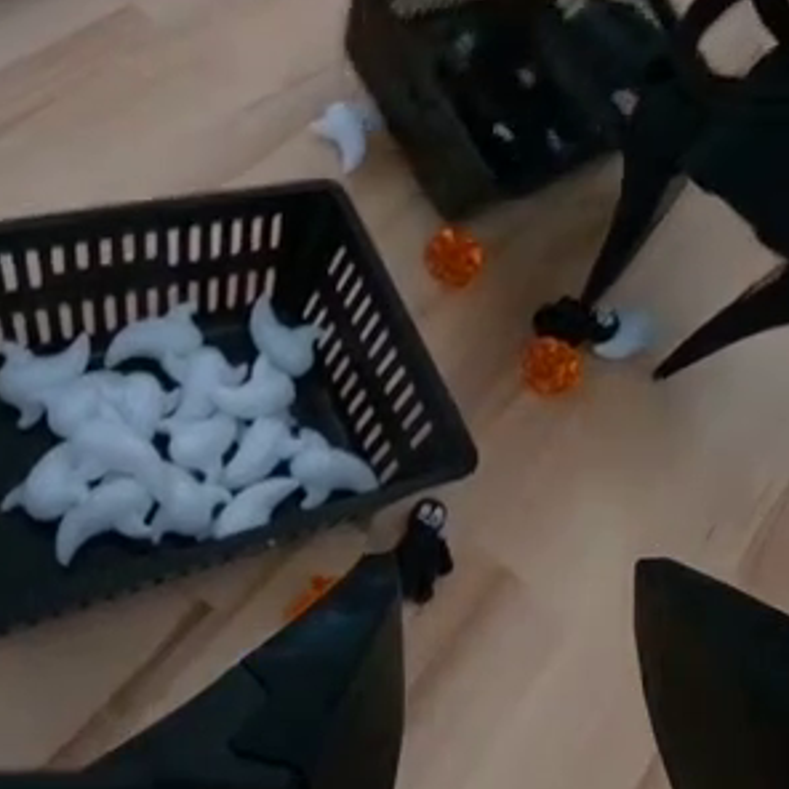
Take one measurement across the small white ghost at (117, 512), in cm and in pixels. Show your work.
Physical size ≈ 2.8 cm
Opposite edges: (57, 531), (153, 501)
Size in the image = √((153 − 57)² + (531 − 501)²) = 101 px
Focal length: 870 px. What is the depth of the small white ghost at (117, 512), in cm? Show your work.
Distance = focal length × physical size / size in the image = 870 × 2.8 / 101 = 24.1 cm
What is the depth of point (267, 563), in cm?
27.5
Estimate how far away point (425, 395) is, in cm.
26.5
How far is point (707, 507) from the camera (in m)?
0.34
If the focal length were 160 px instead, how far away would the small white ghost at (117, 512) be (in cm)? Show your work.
Distance = focal length × physical size / size in the image = 160 × 2.8 / 101 = 4.4 cm
